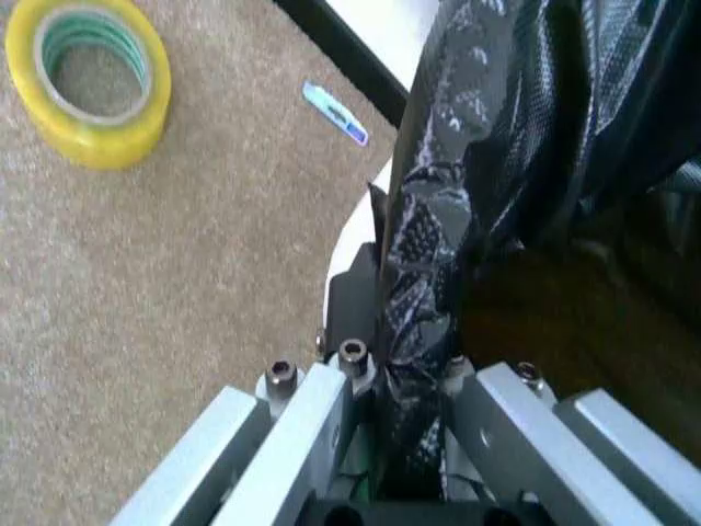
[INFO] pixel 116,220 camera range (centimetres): 34.5
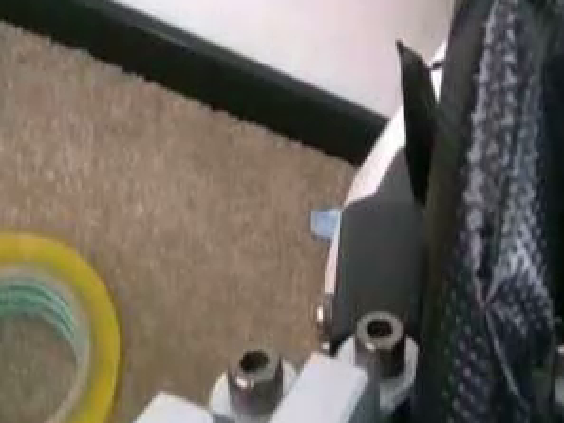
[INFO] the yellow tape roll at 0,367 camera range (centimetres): 41.6
